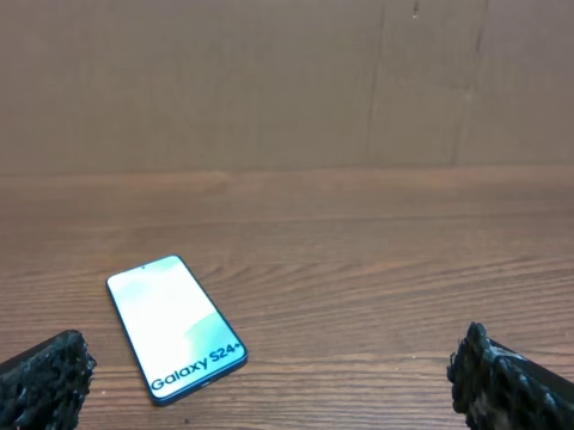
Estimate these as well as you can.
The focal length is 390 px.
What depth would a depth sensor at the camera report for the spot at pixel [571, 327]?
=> about 32.9 centimeters
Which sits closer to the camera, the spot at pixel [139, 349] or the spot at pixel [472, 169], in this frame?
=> the spot at pixel [139, 349]
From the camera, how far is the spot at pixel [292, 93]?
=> about 57.3 centimeters
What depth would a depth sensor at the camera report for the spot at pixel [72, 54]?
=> about 52.7 centimeters
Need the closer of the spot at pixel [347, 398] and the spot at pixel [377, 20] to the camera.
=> the spot at pixel [347, 398]
